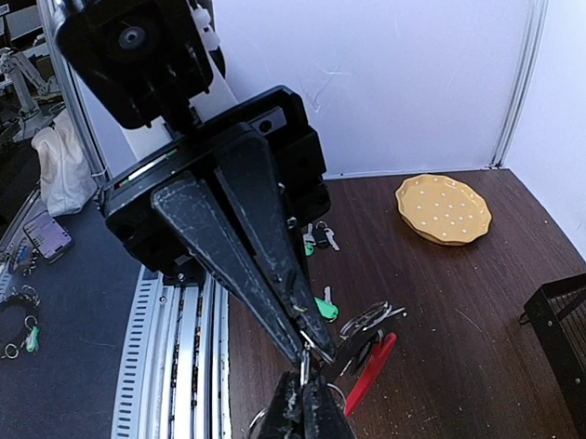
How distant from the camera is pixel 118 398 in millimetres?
331

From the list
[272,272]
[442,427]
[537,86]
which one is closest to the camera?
[272,272]

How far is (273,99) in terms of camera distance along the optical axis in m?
0.132

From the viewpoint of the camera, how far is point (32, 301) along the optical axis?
42.8 centimetres

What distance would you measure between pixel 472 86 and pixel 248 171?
2.357ft

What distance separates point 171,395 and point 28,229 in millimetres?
515

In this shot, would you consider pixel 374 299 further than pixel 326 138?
No

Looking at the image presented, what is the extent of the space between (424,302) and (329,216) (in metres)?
0.234

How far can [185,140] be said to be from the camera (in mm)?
125

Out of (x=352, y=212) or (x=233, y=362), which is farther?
(x=352, y=212)

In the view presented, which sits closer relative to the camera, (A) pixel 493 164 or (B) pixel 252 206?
(B) pixel 252 206

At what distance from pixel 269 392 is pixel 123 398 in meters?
0.198

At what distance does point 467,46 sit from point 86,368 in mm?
918

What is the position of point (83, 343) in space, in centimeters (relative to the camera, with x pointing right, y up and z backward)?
(-32.1, -19.0, -38.4)

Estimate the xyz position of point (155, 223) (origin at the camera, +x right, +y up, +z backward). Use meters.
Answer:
(-0.056, -0.002, -0.120)

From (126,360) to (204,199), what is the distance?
394 mm

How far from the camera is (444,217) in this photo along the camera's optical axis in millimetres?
551

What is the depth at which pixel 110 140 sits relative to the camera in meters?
0.607

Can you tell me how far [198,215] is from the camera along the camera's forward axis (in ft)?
0.337

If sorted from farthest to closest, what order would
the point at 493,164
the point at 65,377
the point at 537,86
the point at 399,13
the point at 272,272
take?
the point at 493,164 → the point at 537,86 → the point at 399,13 → the point at 65,377 → the point at 272,272

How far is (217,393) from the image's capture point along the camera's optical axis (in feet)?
1.145

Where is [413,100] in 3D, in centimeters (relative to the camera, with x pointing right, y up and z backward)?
(26.4, 26.0, -62.6)

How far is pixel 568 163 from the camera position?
495 millimetres
